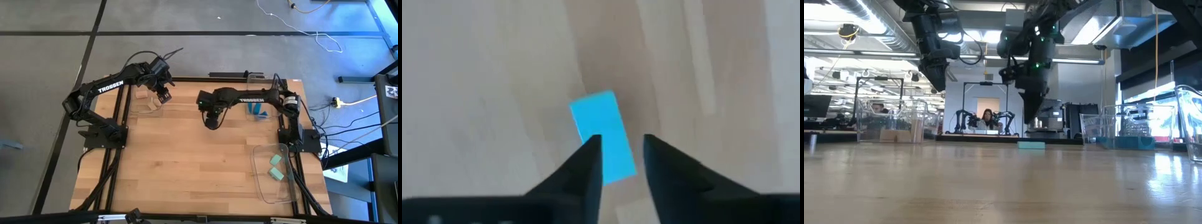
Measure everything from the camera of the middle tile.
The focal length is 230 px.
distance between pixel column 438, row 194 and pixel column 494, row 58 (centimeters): 10
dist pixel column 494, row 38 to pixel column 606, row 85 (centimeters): 8
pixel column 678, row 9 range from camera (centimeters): 15
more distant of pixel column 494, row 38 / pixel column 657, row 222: pixel column 657, row 222
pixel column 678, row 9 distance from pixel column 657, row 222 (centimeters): 15
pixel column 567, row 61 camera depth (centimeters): 15
